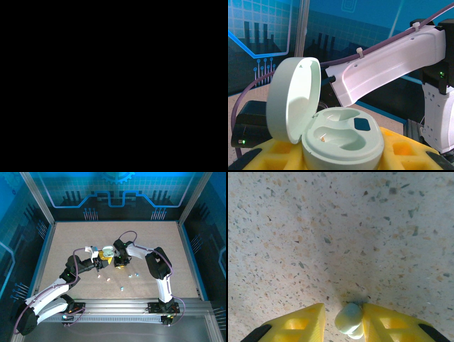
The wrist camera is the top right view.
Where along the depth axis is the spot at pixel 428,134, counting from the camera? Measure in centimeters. 34 cm
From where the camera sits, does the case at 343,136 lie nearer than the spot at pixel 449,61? yes
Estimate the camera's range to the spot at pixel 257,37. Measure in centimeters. 61 cm
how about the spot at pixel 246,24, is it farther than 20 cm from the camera yes
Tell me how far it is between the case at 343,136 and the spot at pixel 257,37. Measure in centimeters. 70 cm
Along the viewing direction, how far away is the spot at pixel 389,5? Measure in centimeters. 62 cm
